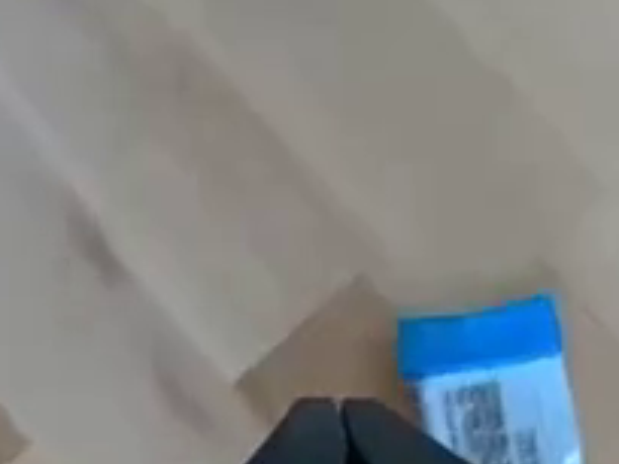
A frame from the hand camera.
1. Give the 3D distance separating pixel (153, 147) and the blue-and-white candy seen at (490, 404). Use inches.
3.7
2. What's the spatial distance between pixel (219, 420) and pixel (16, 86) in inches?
3.5
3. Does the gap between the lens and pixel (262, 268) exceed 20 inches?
no
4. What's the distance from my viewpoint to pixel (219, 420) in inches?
8.5
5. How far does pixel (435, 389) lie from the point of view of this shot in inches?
8.1
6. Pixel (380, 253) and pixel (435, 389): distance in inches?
1.3
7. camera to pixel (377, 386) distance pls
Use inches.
8.4
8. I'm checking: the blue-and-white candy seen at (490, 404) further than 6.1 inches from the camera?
yes
